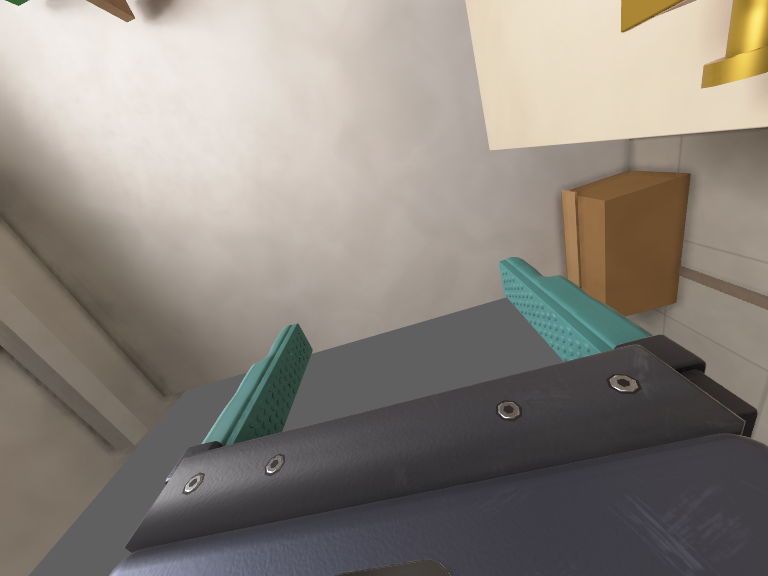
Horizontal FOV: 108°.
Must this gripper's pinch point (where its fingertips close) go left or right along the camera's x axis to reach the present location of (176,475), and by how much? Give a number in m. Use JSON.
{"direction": "left", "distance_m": 0.058}

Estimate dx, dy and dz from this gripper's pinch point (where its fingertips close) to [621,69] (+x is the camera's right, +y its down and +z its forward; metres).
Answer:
(0.279, -0.275, 0.184)

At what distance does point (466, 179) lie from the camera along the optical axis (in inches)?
53.69

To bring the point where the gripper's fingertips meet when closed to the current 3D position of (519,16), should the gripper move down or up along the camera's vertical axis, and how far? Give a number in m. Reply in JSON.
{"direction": "up", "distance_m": 0.493}

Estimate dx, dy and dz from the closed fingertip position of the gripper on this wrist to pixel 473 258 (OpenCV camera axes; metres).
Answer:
(0.484, -0.174, 1.382)

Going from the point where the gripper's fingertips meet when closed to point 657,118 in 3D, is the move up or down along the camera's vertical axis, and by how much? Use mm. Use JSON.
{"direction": "up", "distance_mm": 201}

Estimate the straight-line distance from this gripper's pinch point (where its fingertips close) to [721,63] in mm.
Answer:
268

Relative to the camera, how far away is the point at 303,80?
1.20m

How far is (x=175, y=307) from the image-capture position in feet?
5.42

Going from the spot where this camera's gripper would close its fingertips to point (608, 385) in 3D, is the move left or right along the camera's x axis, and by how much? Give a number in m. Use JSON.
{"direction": "right", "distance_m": 0.033}

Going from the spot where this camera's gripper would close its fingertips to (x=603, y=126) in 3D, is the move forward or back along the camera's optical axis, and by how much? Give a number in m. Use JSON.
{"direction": "forward", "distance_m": 0.236}

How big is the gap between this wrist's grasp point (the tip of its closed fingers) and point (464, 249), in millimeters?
1443

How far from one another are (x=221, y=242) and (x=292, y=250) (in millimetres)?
375

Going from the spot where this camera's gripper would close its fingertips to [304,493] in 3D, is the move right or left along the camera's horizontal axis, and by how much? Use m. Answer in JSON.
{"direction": "left", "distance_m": 0.023}

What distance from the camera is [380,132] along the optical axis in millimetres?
1278

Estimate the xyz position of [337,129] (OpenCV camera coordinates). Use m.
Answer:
(-0.212, -0.723, 1.272)

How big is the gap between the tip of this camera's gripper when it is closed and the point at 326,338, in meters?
1.67

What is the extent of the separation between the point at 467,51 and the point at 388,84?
0.35 m

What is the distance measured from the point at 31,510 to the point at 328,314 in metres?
1.55

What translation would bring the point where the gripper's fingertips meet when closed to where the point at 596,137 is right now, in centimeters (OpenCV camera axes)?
(30.2, -23.1, 25.5)
